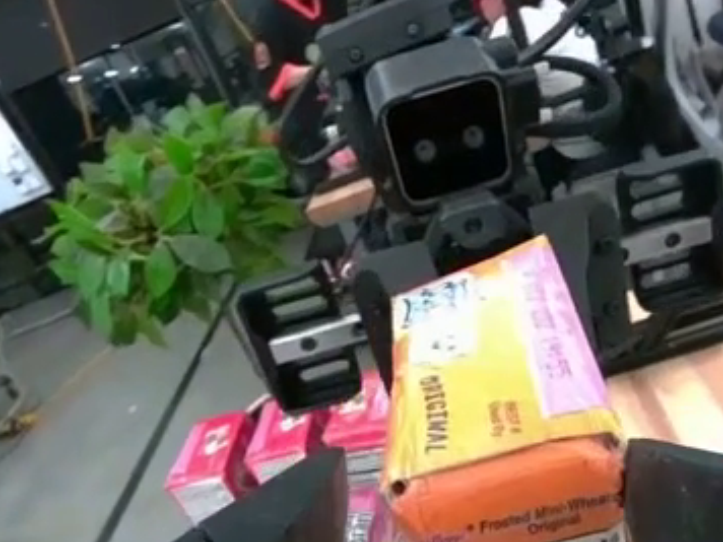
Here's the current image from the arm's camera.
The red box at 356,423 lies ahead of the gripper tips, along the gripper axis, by 281 millimetres.
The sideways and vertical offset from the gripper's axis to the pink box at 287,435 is 96 millimetres left and 137 millimetres down.
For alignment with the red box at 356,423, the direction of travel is left.
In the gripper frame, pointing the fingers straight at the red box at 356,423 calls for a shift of 50 millimetres left and 125 millimetres down.
